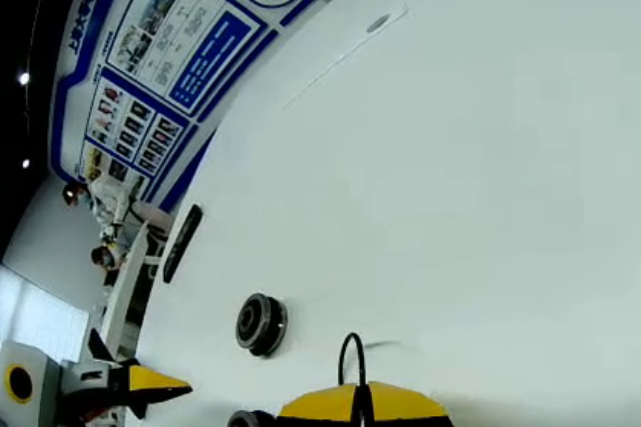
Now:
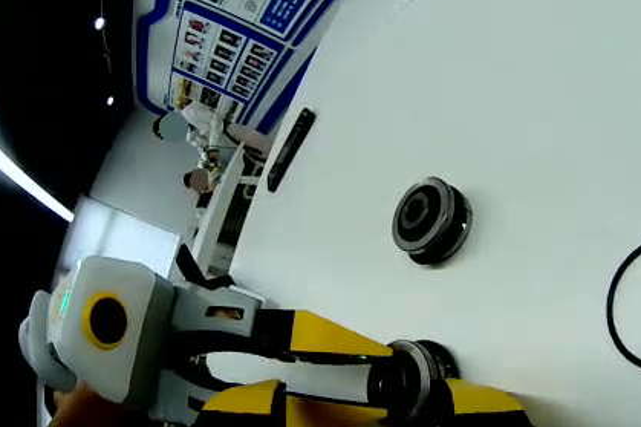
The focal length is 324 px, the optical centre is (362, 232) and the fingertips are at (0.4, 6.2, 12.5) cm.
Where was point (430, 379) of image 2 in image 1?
out of view
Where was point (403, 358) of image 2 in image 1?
[240, 423]
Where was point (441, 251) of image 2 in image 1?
[266, 347]
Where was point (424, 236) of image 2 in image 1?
[251, 337]
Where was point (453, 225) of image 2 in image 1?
[270, 329]
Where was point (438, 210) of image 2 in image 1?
[259, 318]
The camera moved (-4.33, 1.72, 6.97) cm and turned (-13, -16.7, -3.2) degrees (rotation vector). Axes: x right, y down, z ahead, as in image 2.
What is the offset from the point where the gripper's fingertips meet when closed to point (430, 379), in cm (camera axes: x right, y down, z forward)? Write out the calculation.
Match in image 1: out of view, so can't triangulate
Depth by eye ≈ 11.9 cm
Right of the camera ≈ 2.7 cm
Down from the camera ≈ 5.9 cm
From the fingertips = (right, down, depth) − fingertips = (2.7, 5.9, 11.9) − (0.4, 6.2, 12.5) = (2.3, -0.3, -0.6) cm
If I closed now, would that point be between the fingertips? maybe
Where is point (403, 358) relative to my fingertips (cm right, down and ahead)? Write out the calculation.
Match in image 1: (240, 423)
Lens distortion: too large to triangulate
Depth by eye ≈ 13.1 cm
Right of the camera ≈ 1.7 cm
Down from the camera ≈ 5.4 cm
From the fingertips = (right, down, depth) − fingertips = (1.7, 5.4, 13.1) − (0.4, 6.2, 12.5) = (1.3, -0.8, 0.6) cm
If I closed now, would that point be between the fingertips? maybe
